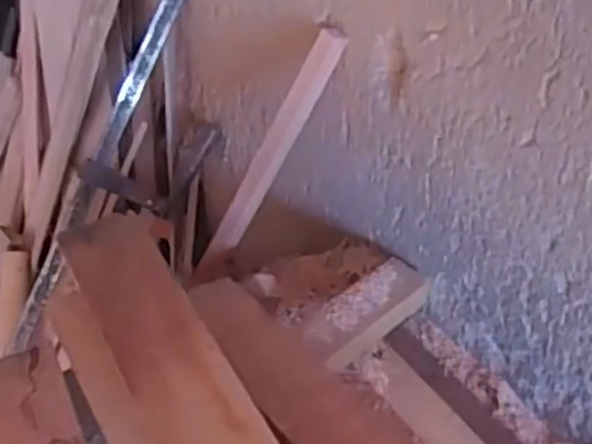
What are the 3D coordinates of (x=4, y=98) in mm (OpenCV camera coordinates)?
(-576, -245, 1472)

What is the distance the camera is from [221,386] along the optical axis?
598 millimetres

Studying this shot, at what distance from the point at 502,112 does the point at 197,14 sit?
637 mm

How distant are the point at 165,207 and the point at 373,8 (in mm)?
592

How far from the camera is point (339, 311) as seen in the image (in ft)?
2.699

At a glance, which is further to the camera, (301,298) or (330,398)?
(301,298)

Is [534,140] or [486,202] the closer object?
[534,140]

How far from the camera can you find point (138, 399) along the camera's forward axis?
0.602 metres

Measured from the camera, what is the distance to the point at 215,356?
2.033 ft

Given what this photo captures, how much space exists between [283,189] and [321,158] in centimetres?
10.7

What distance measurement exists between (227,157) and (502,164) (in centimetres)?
62.5

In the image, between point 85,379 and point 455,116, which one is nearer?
point 85,379

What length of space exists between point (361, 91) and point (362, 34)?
0.067 meters

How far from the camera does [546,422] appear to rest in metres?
0.769

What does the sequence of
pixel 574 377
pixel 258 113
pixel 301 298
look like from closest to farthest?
pixel 574 377 < pixel 301 298 < pixel 258 113

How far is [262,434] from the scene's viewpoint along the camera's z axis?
56.5 cm

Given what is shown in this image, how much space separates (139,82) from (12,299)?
1.479 feet

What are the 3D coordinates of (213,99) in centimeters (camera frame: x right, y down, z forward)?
(-13.5, -20.0, 122.5)

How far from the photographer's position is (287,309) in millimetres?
949

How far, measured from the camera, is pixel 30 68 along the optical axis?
4.398ft

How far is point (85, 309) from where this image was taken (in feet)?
2.191

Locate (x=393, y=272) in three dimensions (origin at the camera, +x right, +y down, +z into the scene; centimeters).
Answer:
(11.3, 5.9, 87.5)

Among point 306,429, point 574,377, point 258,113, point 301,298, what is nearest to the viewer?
point 306,429
